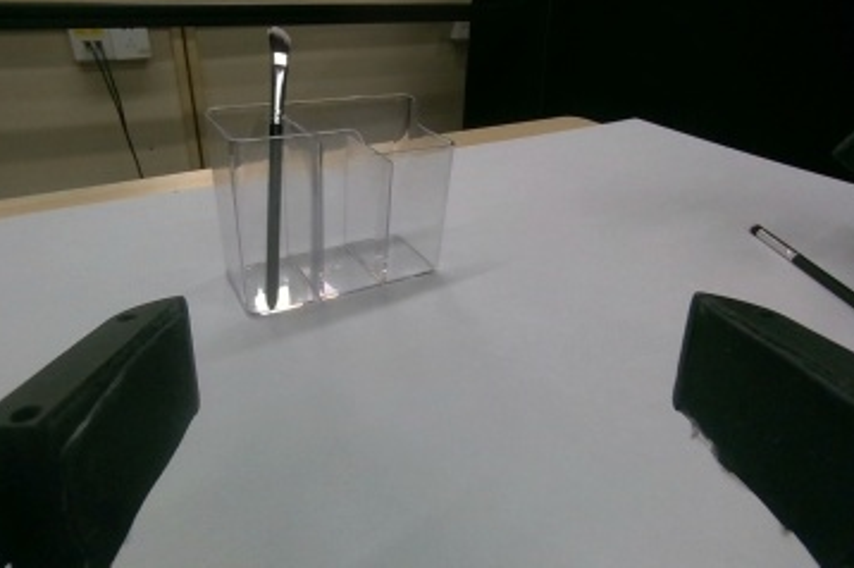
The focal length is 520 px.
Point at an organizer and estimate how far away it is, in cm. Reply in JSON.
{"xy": [363, 158], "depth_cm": 27.0}
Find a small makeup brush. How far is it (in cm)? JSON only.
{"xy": [280, 44], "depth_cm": 28.5}
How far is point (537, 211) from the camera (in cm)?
43.3
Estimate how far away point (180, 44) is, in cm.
135.6
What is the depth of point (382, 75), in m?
1.76
